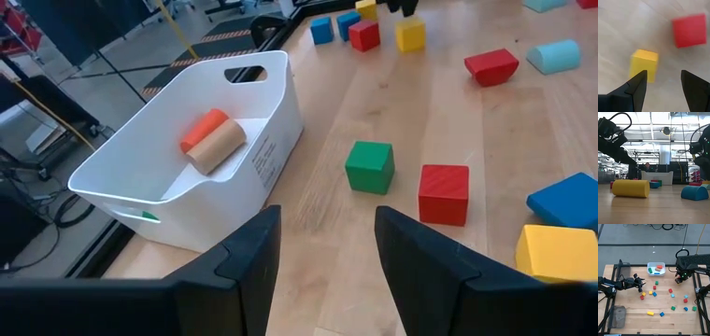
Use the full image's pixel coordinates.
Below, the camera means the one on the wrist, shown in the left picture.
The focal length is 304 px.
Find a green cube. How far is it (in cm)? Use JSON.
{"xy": [370, 167], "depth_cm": 22.9}
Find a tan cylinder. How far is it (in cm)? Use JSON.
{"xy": [213, 141], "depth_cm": 31.5}
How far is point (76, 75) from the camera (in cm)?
414.0
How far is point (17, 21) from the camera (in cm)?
376.4
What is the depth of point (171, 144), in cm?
33.1
